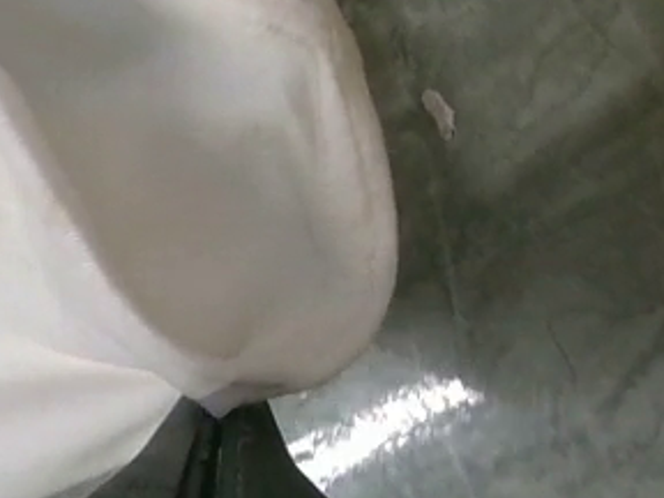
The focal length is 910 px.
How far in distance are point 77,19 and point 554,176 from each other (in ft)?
0.284

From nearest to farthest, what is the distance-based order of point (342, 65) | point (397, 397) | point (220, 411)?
point (220, 411) → point (342, 65) → point (397, 397)

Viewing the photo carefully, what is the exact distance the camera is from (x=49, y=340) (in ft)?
0.567

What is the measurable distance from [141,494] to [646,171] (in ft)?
0.315

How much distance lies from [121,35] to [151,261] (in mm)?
40

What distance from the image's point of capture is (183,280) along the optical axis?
0.161 metres

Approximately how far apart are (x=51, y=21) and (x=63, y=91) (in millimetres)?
12

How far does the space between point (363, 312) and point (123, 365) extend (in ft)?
0.154

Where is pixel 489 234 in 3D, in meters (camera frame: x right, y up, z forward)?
(0.026, 0.002, 0.157)

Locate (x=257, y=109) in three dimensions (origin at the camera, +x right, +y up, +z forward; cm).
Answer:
(-1.3, 2.4, 15.5)

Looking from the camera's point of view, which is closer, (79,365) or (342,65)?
(342,65)

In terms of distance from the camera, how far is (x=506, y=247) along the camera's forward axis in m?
0.157

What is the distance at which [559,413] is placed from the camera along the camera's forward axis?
163mm

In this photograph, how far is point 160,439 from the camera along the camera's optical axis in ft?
0.376

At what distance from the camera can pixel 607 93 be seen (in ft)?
0.479

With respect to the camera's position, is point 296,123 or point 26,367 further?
point 26,367

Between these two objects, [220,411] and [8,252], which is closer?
[220,411]

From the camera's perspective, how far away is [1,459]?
18.3cm

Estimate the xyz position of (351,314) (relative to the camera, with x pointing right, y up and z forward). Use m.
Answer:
(0.003, -0.011, 0.157)

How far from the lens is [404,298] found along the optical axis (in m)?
0.164

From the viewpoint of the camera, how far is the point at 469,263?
0.159 meters

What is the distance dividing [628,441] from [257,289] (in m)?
0.070

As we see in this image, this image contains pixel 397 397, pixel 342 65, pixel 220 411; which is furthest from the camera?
pixel 397 397
